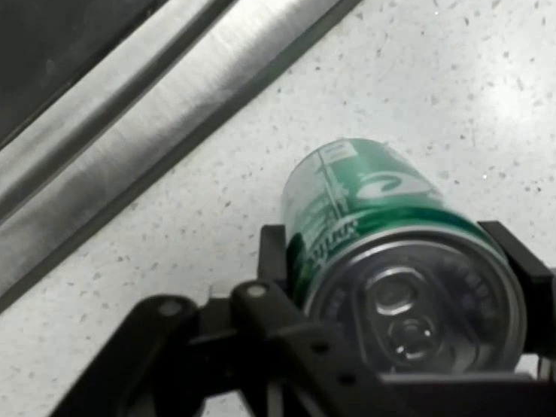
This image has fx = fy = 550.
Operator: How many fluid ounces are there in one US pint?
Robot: 16 fluid ounces
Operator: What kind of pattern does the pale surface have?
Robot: Small scattered speckles
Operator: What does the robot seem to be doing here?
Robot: Gripping a drink can
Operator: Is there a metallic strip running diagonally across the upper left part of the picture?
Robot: Yes, a silvery metal strip runs diagonally there.
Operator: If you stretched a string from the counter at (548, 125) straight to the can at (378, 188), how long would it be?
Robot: Looks like 116 millimetres.
